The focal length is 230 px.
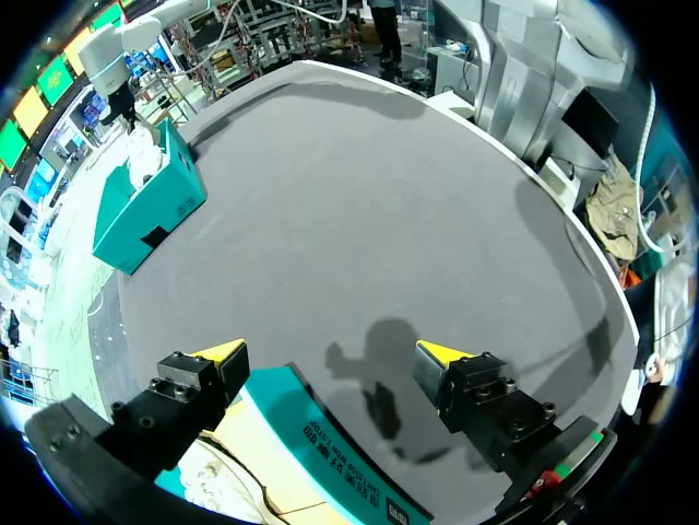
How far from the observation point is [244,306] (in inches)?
13.45

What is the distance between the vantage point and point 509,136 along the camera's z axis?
55.7 centimetres

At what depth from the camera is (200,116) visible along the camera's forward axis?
0.676 metres

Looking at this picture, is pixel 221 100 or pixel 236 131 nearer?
pixel 236 131

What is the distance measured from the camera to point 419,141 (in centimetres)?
43.6

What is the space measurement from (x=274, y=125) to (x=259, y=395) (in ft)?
2.009

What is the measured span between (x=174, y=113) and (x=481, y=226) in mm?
4407

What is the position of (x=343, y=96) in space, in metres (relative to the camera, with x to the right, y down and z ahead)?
(0.003, -0.480, 0.550)

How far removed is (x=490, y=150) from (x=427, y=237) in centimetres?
31.3

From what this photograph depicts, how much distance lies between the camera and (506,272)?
0.306 m

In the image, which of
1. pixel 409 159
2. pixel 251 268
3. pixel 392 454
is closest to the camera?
pixel 392 454

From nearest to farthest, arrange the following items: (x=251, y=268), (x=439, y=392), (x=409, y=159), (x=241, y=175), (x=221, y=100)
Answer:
1. (x=439, y=392)
2. (x=251, y=268)
3. (x=409, y=159)
4. (x=241, y=175)
5. (x=221, y=100)

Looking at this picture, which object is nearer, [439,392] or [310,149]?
[439,392]

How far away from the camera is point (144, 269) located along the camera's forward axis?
40.6 centimetres

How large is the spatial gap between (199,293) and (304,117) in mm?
494

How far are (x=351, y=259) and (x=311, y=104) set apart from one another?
501mm

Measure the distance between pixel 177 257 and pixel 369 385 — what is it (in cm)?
44.1

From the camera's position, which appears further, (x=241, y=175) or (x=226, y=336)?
(x=241, y=175)

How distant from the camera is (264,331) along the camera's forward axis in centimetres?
32.3

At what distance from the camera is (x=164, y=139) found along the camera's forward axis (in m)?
0.502

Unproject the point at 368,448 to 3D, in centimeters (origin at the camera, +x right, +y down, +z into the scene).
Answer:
(3.6, 25.6, 23.9)

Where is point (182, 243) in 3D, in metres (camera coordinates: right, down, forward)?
(-0.343, -0.040, 0.412)

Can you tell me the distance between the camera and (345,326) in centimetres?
31.2
